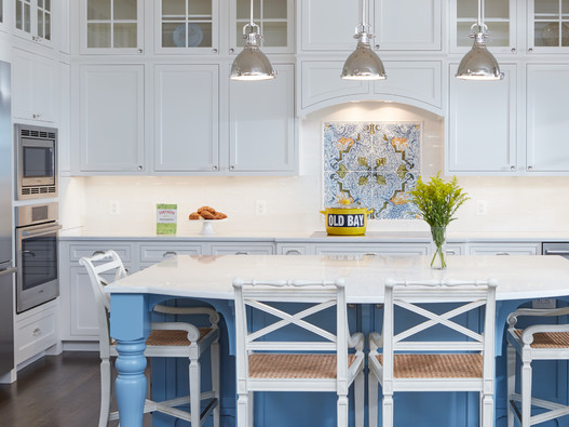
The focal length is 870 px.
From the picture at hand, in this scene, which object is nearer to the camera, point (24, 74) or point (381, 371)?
point (381, 371)

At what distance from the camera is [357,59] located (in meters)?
4.14

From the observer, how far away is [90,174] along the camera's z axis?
6724mm

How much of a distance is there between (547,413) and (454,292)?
3.67 ft

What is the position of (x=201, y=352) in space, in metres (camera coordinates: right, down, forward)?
(-0.40, 0.67, 4.21)

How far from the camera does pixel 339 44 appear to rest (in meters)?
6.29

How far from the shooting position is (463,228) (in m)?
6.74

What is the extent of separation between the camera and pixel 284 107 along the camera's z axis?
21.3 ft

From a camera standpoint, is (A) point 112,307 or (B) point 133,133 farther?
(B) point 133,133

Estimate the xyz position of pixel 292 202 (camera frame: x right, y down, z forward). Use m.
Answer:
(0.06, -0.08, 6.90)

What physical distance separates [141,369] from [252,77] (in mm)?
1552

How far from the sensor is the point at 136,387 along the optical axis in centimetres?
383

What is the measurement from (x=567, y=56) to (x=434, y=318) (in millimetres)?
3788

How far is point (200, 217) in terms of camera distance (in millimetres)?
6467

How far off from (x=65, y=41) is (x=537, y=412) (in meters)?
4.35

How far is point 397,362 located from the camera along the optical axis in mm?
3517

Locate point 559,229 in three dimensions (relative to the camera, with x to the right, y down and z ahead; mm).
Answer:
(2177, 126, 6701)

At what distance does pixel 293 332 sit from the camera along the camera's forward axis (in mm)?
3833

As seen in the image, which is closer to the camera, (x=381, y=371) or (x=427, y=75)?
(x=381, y=371)

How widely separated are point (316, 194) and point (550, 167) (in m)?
1.81

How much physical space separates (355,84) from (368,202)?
101 centimetres
